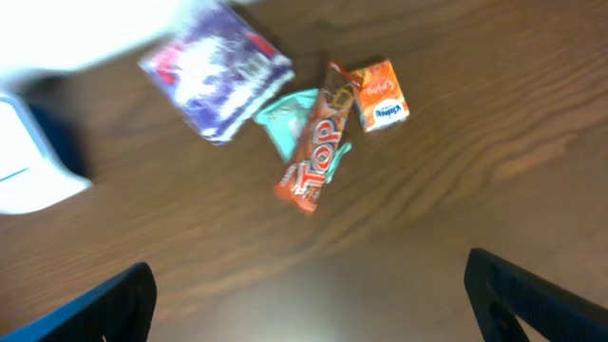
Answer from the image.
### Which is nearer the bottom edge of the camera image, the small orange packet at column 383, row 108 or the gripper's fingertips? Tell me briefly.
The gripper's fingertips are nearer the bottom of the camera image than the small orange packet at column 383, row 108.

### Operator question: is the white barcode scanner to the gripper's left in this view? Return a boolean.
True

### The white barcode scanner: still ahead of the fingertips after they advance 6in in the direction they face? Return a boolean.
True

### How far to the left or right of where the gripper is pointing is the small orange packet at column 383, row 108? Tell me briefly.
Maybe 3.7in right.

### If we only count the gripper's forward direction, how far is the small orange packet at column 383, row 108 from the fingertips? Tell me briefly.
11.3in in the pointing direction.

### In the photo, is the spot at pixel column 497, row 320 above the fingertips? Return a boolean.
False.

